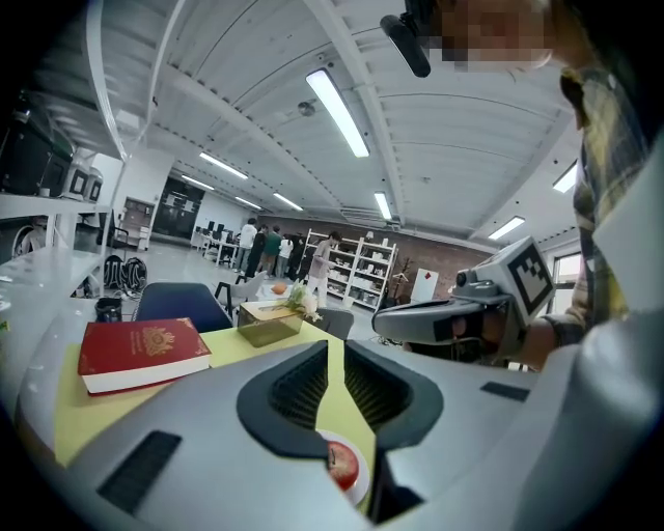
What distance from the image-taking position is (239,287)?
1.316 m

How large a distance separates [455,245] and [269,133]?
205.28 inches

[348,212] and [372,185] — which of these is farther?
[348,212]

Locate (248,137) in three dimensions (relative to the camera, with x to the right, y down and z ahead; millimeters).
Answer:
(-1623, -2424, 2265)

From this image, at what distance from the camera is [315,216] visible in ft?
18.148

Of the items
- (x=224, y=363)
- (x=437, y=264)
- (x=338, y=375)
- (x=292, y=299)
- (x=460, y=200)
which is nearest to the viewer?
(x=224, y=363)

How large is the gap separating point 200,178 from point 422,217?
7065mm

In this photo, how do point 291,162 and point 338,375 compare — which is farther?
point 291,162

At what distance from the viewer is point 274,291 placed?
209.3 centimetres

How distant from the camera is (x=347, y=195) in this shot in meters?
3.992

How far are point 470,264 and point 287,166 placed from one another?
17.190ft

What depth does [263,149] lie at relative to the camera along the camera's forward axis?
2640mm

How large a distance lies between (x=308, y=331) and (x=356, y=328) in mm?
2639

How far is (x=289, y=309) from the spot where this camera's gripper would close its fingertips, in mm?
483

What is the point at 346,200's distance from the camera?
4345 millimetres

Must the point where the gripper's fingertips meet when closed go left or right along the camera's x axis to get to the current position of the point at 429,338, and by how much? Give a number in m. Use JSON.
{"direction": "right", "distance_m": 0.076}

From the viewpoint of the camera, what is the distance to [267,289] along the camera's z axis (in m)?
2.146

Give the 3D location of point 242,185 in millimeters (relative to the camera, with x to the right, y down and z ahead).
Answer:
(-3250, -2830, 4738)

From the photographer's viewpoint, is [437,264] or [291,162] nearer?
[291,162]

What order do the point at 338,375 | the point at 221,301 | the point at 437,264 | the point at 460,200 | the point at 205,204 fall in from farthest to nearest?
1. the point at 205,204
2. the point at 437,264
3. the point at 460,200
4. the point at 221,301
5. the point at 338,375

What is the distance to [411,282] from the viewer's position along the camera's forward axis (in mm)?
4097

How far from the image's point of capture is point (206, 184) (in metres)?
4.139

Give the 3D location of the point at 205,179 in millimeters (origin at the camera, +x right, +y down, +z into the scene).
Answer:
(-4369, -2904, 4072)

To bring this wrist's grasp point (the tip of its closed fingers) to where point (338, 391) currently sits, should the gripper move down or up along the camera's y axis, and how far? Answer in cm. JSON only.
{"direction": "down", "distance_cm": 26.7}

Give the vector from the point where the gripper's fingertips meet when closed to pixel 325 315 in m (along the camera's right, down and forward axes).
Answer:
(-0.057, 0.233, 0.741)

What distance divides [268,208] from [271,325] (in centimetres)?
614.6

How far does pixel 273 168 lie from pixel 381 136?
9.298 ft
